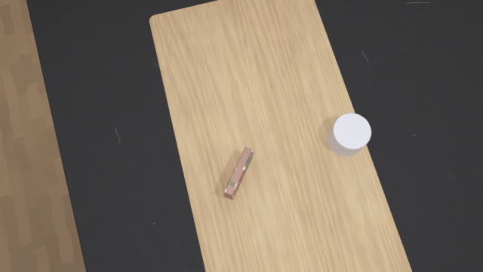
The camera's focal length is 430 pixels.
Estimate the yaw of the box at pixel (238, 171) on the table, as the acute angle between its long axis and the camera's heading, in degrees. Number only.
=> 27
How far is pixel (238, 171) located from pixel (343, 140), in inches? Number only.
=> 4.7
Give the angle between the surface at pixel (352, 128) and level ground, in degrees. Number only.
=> 0
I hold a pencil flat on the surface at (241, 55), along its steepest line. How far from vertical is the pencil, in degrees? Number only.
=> 90
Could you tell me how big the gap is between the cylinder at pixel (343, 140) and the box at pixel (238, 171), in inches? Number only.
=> 3.6
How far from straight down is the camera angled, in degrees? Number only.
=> 17
